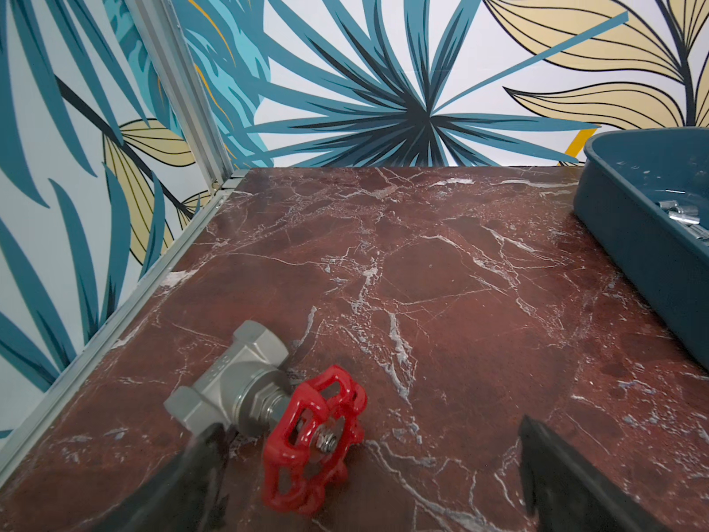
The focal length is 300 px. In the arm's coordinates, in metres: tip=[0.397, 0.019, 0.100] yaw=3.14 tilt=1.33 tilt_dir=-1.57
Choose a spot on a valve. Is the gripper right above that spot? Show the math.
Valve: at (235, 373)
Where the gripper would land: (377, 510)
Offset right in the image ~ -0.079 m
Offset up in the image ~ 0.051 m
Image right, in the arm's axes = (cos(yaw), sin(yaw)) = (cos(3.14), sin(3.14)) = (-1.000, 0.002)
Image up, in the arm's axes = (-sin(yaw), cos(yaw)) = (-0.002, -1.000)
Move = offset right * image right + offset up * image up = -0.079 * (-1.000, 0.002) + 0.051 * (-0.002, -1.000) = (0.079, -0.051) m
New position = tip + move = (0.397, 0.019) + (0.079, -0.051) = (0.476, -0.032) m
Length of the move = sqrt(0.079**2 + (-0.051)**2) = 0.094 m
Lined up (within 0.02 m)? 0.094 >= 0.02, so no
